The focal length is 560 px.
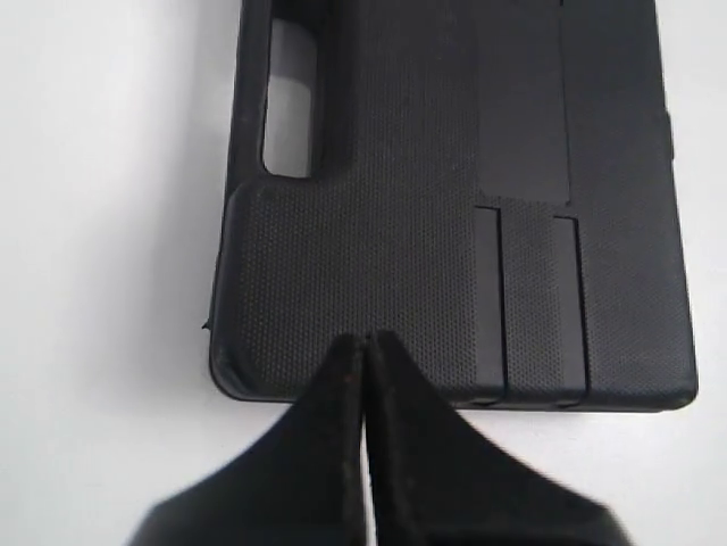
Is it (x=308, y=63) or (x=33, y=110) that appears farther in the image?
(x=308, y=63)

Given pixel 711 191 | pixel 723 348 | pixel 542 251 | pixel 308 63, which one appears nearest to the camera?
pixel 542 251

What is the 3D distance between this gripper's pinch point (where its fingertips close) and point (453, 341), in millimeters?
111

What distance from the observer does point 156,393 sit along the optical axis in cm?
23.8

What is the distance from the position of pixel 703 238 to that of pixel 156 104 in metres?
0.326

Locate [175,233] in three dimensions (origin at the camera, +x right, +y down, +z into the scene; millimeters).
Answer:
(-85, -6, 255)

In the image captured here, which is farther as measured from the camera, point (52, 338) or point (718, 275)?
point (718, 275)

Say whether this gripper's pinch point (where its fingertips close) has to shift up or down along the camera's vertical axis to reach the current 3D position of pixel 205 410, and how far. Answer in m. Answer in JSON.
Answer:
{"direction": "down", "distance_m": 0.038}

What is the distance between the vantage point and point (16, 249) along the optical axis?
0.235 metres

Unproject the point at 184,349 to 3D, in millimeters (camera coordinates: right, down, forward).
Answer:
(-77, 44, 245)

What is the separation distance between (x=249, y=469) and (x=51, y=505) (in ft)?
0.654

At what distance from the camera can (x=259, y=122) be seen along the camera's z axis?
24.0cm

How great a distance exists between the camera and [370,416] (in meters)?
0.102

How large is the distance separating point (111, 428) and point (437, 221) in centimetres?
15.9

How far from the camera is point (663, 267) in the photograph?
26.6cm

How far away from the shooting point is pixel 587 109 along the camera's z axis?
0.908 ft

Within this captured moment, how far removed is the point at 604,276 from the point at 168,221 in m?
0.200

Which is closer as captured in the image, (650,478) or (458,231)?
(458,231)

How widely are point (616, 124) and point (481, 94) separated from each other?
0.075 meters

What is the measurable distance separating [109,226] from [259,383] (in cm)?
10.5

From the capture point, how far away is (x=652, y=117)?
288 millimetres

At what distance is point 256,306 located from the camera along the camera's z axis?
20.5 centimetres

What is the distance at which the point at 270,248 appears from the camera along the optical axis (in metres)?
0.212

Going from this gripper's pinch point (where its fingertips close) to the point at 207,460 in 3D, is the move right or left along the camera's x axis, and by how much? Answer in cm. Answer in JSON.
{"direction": "left", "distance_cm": 6.7}

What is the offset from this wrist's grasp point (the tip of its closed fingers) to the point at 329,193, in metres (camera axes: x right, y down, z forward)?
(-0.014, -0.053, 0.104)

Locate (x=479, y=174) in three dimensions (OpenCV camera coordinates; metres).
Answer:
(0.052, -0.032, 0.248)

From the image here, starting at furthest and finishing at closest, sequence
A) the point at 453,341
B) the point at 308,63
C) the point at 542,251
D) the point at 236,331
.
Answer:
the point at 308,63 > the point at 542,251 > the point at 453,341 > the point at 236,331
